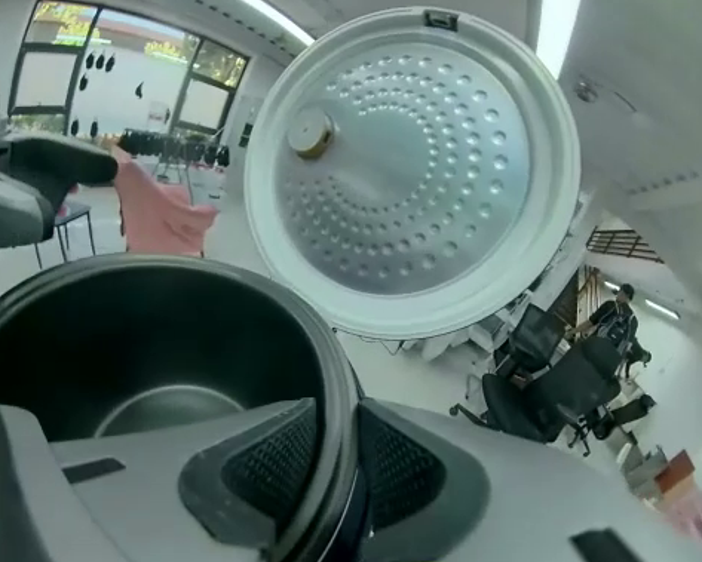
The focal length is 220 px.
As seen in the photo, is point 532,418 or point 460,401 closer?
point 532,418

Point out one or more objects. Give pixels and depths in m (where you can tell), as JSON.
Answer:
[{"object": "inner pot", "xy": [132, 340]}, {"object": "open lid", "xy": [414, 169], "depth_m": 0.147}]

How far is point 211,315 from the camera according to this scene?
0.153m

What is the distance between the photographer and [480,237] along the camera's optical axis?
0.135 metres

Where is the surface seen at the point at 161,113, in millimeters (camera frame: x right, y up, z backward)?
(-2638, 2407, -2142)

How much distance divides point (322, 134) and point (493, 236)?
0.148 m

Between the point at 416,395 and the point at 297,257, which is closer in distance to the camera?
the point at 297,257

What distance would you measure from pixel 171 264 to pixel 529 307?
240.9 centimetres

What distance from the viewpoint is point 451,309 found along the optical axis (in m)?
0.140

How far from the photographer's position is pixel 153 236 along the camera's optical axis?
3.680ft

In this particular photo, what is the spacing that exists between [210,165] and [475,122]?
336.1 cm

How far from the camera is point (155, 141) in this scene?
5.651 feet

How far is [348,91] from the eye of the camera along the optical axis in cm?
15.5

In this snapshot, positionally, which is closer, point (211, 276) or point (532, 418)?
point (211, 276)

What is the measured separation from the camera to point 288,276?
19.1cm

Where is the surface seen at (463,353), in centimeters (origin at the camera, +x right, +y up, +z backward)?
(132.6, -84.2, -241.7)

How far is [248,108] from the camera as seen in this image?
2858 millimetres

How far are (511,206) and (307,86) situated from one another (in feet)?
0.638
